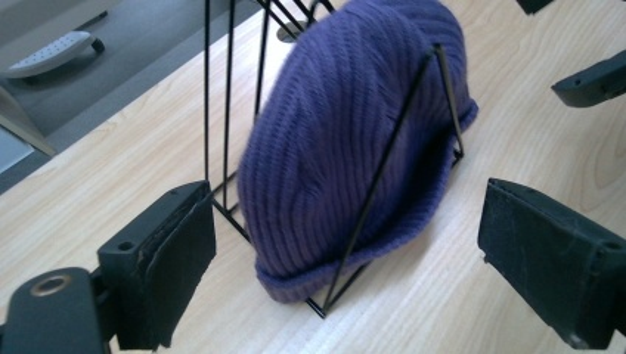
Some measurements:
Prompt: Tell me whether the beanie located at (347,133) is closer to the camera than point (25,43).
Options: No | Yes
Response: Yes

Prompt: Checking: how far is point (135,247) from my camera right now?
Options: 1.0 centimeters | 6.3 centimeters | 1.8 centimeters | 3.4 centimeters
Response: 6.3 centimeters

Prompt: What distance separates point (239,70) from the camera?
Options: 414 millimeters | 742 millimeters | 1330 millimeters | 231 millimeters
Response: 414 millimeters

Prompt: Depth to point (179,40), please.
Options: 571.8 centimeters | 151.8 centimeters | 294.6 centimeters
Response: 151.8 centimeters

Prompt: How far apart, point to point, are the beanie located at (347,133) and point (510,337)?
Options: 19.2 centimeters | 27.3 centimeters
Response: 19.2 centimeters

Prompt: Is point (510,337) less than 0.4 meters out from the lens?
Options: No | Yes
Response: Yes

